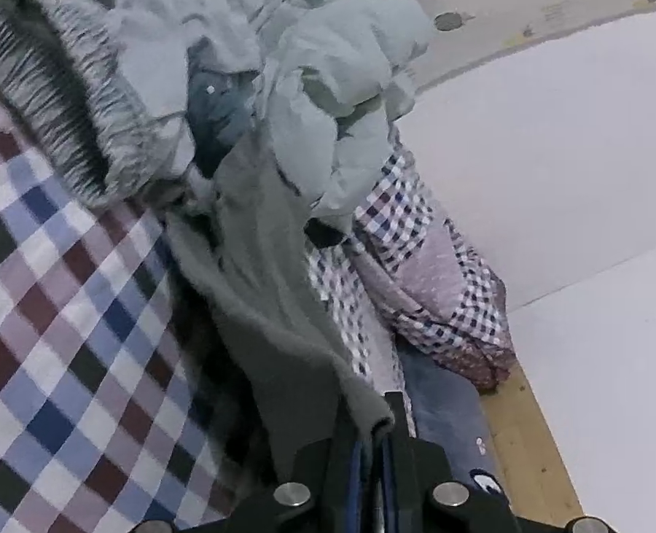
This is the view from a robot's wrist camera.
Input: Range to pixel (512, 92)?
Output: 4.6 feet
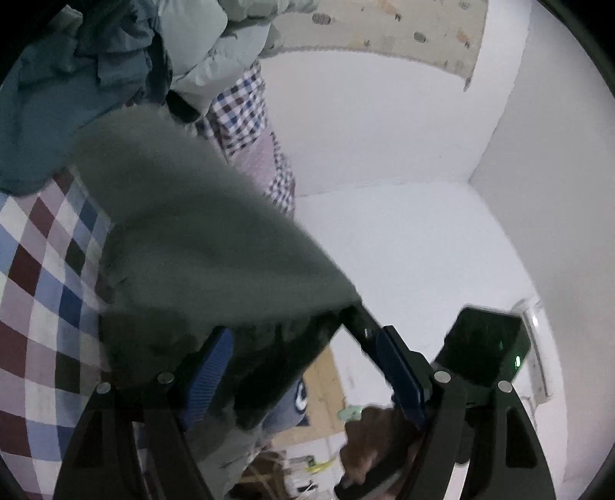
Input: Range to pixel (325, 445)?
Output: 2.9 feet
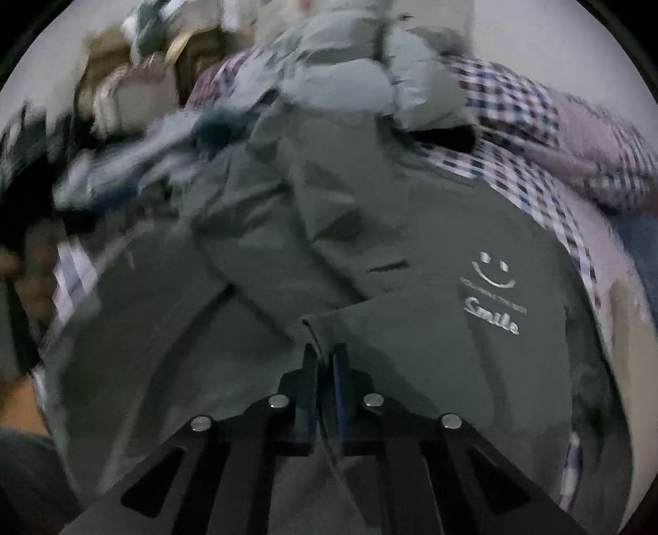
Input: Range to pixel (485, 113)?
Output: 1.4 feet
